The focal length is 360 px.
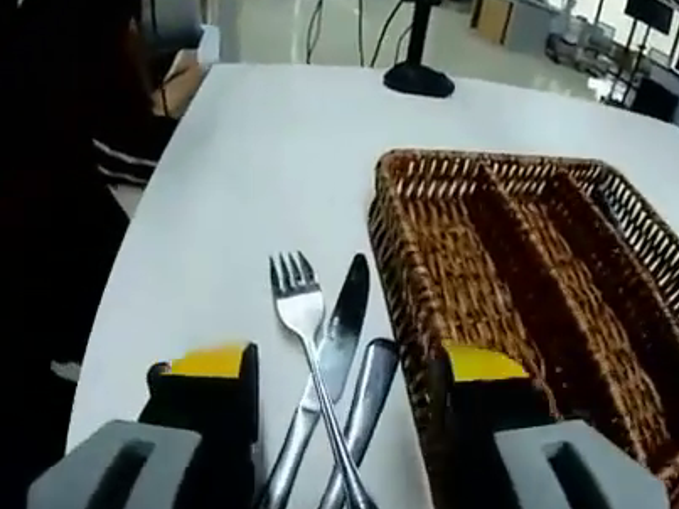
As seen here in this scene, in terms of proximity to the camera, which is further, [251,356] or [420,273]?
[420,273]

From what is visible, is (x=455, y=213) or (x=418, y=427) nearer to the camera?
(x=418, y=427)

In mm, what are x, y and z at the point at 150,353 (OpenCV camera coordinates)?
(-104, 59, 175)

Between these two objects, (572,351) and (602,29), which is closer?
(572,351)

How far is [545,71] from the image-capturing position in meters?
3.41

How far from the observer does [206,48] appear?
721mm

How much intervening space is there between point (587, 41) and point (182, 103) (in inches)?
220.99

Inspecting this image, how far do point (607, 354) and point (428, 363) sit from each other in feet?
0.47

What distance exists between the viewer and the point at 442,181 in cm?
26.1

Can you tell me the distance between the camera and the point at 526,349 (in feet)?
0.62

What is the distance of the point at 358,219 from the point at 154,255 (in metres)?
0.15

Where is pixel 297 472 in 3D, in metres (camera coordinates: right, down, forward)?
(-0.020, 0.106, 0.147)

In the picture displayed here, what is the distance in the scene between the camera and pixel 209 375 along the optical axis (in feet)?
0.32

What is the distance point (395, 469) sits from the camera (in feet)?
0.49

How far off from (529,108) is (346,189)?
0.38 metres

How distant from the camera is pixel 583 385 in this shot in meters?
0.15

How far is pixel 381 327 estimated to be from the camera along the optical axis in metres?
0.20

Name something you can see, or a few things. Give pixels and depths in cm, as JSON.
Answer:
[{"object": "silver fork", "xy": [320, 401], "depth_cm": 17.2}, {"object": "silver table knife", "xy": [329, 342], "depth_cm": 19.6}, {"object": "basket", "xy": [573, 309], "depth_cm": 16.2}]
